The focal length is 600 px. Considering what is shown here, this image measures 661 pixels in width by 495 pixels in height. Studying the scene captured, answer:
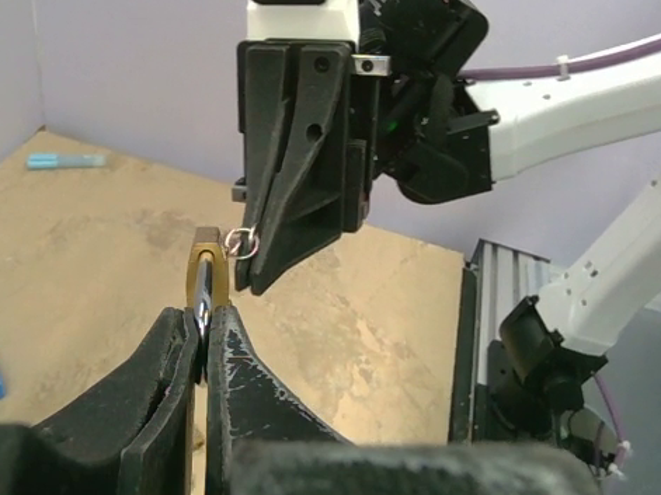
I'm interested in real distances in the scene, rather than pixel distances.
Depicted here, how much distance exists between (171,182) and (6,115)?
278 millimetres

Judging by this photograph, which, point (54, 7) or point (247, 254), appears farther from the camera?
point (54, 7)

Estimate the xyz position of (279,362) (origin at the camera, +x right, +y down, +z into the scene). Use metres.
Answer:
(-0.059, 0.130, 0.692)

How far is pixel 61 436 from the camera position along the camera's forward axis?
6.8 centimetres

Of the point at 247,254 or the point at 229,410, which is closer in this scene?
the point at 229,410

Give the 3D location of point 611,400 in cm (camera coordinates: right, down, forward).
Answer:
(31.0, 17.0, 73.9)

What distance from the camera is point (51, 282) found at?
27.65 inches

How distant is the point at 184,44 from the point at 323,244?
627 millimetres

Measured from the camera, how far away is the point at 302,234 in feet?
1.002

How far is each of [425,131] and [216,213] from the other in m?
0.539

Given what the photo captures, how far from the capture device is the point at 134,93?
89.7 centimetres

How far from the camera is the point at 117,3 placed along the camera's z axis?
2.676 ft

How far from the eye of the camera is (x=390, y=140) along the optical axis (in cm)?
39.1

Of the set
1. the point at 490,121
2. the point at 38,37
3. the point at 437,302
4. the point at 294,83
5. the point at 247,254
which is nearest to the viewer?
the point at 247,254

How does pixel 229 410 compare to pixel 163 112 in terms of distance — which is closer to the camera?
pixel 229 410

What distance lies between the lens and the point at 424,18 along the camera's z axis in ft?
1.145

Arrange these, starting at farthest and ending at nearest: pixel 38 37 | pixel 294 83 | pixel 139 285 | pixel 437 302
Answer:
pixel 38 37 > pixel 437 302 > pixel 139 285 > pixel 294 83

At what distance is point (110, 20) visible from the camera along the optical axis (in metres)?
0.835

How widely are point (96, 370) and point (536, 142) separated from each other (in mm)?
484

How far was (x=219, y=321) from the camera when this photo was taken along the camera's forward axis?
126mm

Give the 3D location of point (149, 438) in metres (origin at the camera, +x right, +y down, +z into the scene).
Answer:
(-0.021, 0.022, 0.069)

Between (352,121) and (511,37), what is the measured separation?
1.651ft

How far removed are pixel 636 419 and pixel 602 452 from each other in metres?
0.091
